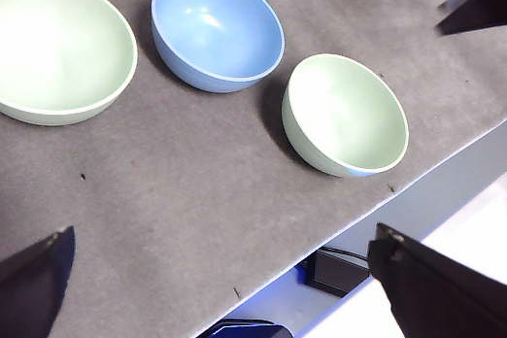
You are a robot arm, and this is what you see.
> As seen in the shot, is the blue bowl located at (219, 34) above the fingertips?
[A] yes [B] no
[A] yes
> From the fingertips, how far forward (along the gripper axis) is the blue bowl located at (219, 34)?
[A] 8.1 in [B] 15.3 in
[B] 15.3 in
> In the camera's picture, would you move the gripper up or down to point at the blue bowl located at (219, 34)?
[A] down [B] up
[B] up
